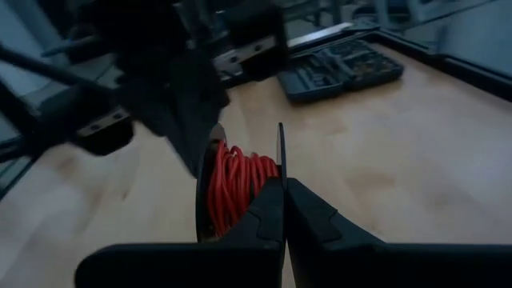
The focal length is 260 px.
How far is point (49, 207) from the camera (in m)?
0.366
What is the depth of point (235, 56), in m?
0.195
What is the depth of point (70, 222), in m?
0.326
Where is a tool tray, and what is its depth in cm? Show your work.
Location: (337, 68)
Edge pixels: (281, 83), (387, 56)
Span in pixels = √((387 - 281)² + (83 - 56)²) = 109 px
Real span ≈ 17.4 cm
Distance = focal length · real span / span in pixels = 260 · 17.4 / 109 = 41.5 cm
